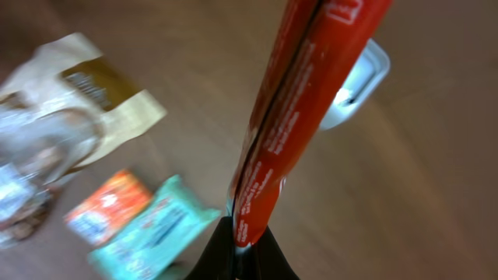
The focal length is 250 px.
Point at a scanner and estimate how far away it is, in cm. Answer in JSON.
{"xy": [359, 82], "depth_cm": 36.3}
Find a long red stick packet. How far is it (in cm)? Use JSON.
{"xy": [299, 101], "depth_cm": 5.9}
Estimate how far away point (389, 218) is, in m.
0.43
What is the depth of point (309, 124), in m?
0.06
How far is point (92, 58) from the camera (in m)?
0.32
